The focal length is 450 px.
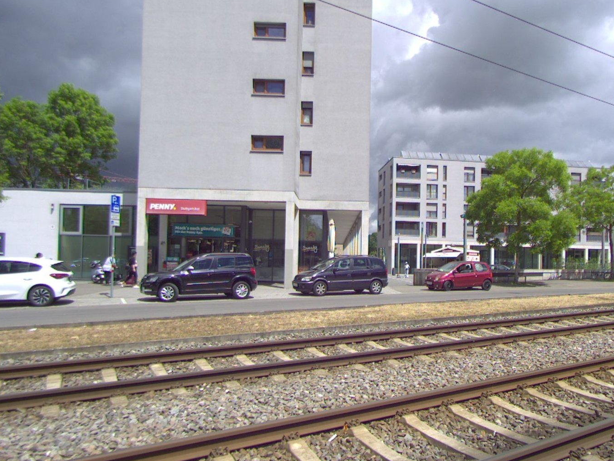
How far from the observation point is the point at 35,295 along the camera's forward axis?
48.1 feet

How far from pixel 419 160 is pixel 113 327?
63.4 meters

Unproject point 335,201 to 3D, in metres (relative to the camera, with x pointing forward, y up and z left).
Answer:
(25.84, 1.59, -1.67)

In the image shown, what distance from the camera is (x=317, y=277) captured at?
18.6 metres

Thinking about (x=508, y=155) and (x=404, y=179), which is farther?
(x=404, y=179)

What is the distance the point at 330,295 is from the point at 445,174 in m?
55.3

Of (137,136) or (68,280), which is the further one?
(137,136)

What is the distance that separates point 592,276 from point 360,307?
2488 cm

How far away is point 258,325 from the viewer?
30.5 feet

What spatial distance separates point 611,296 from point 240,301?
13594mm

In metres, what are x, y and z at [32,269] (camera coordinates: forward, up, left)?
(14.66, -1.18, 8.43)

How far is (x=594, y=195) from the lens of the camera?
2900cm

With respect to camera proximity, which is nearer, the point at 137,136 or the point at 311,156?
the point at 137,136

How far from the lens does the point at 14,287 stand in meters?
14.4

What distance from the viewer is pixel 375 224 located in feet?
255

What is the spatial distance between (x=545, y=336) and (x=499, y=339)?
1199 millimetres

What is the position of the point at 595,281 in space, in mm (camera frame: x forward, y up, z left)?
(25636, -2901, -17407)

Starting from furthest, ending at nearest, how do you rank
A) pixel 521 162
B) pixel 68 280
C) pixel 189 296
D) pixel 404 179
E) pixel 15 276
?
pixel 404 179
pixel 521 162
pixel 189 296
pixel 68 280
pixel 15 276

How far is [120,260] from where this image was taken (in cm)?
2180

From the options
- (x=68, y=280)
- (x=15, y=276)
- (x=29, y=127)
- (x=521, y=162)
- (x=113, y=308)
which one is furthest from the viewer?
(x=29, y=127)

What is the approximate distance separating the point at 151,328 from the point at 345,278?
11.1m

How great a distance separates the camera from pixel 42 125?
146ft

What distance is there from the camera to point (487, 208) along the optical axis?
2713cm
